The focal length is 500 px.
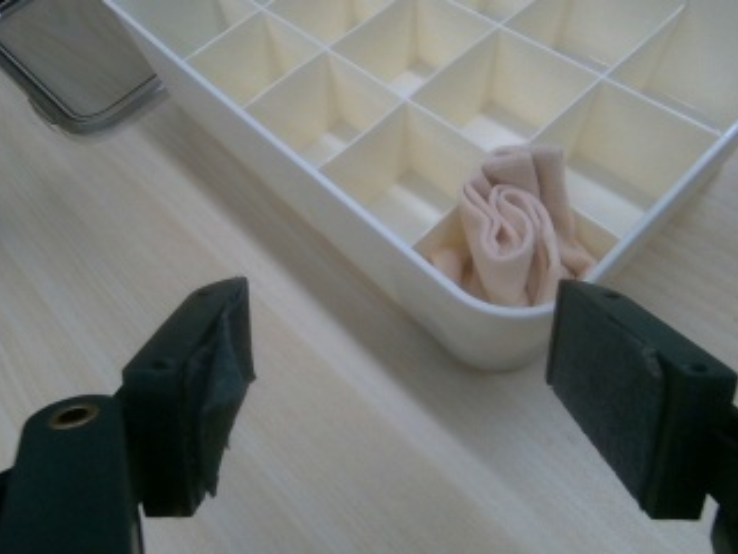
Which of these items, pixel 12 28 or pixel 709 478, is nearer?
pixel 709 478

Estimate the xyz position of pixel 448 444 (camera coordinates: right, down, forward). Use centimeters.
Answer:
(3.2, 6.8, 20.4)

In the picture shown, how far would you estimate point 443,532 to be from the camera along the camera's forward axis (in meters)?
0.190

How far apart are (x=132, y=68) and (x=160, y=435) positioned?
351mm

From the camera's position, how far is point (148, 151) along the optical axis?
1.003ft

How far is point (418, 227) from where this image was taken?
25.1 centimetres

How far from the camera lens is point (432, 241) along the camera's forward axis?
199 millimetres

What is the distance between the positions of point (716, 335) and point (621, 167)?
0.087m

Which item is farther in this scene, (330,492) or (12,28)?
(12,28)

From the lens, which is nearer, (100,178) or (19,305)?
(19,305)

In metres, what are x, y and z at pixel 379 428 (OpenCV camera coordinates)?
(0.004, 0.063, 0.211)

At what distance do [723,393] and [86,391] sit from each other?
254 millimetres

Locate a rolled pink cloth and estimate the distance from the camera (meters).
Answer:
(515, 227), 0.181 meters

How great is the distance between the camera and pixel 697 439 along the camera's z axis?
69 mm

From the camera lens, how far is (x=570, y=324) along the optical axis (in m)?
0.094

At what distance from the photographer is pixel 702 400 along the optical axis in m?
0.068

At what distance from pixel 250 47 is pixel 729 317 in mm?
275

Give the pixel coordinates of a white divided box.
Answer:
[374,248]

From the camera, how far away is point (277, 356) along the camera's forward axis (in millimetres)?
232
